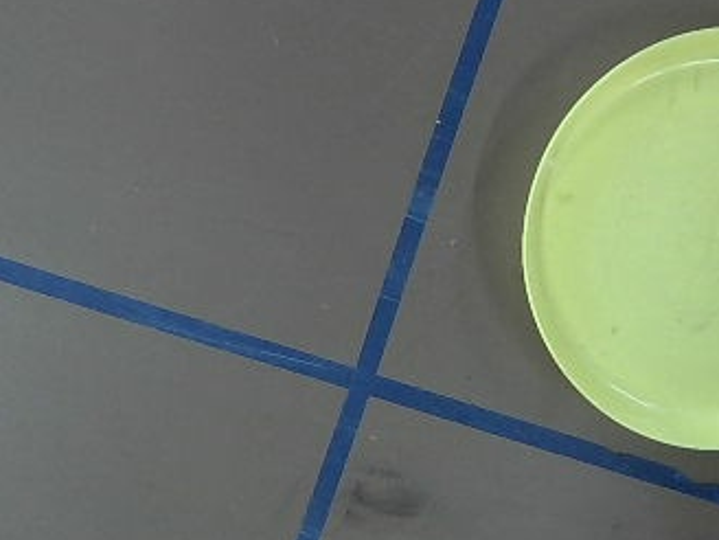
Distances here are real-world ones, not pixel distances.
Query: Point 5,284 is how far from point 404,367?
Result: Point 5,284 lies at a distance from point 404,367 of about 17.7 centimeters.
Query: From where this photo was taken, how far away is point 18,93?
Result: Point 18,93 sits 41.8 centimeters from the camera.
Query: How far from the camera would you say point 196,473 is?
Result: The estimated depth of point 196,473 from the camera is 44.5 centimeters.
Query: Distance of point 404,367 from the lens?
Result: From the viewpoint of this photo, point 404,367 is 45.3 centimeters away.
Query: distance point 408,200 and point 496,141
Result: Point 408,200 and point 496,141 sit about 4.6 centimeters from each other.
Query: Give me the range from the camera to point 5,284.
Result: From where the picture was taken, point 5,284 is about 42.5 centimeters away.
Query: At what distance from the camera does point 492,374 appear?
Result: In this image, the depth of point 492,374 is roughly 45.8 centimeters.
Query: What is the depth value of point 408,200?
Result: Point 408,200 sits 44.5 centimeters from the camera.
